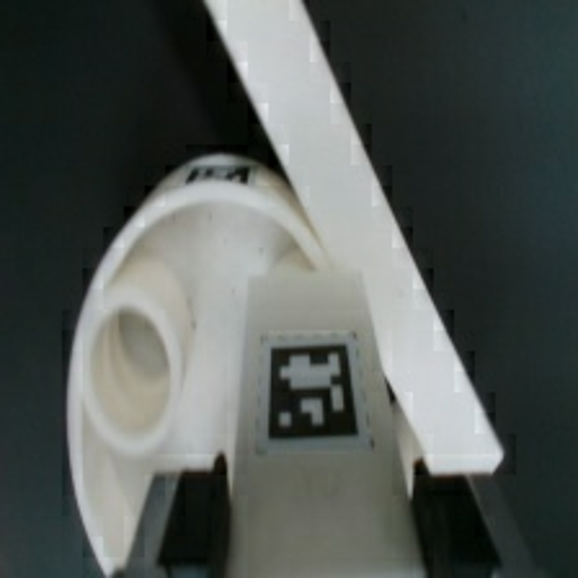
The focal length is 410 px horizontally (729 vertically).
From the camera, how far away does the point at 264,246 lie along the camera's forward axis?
0.144 metres

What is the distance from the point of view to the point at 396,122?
0.496 ft

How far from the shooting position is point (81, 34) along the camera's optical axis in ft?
0.463

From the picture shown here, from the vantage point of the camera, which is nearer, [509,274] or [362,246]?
[362,246]

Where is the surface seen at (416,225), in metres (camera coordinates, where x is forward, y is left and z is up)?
(0.158, -0.048, 0.013)

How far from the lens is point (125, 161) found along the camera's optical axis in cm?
15.0

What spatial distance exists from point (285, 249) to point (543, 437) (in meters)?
0.125

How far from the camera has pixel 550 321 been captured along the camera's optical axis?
168mm

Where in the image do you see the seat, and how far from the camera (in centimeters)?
[161, 308], 13.2 centimeters

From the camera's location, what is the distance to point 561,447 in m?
0.179

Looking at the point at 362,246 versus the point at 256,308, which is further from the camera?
the point at 362,246

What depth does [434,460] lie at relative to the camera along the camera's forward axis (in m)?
0.143

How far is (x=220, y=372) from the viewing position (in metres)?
0.154

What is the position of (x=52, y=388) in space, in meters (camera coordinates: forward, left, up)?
(0.165, 0.097, -0.024)

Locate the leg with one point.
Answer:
[313, 388]

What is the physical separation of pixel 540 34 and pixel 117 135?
154 millimetres

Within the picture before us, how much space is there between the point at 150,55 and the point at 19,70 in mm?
46

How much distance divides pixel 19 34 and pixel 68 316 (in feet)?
0.194
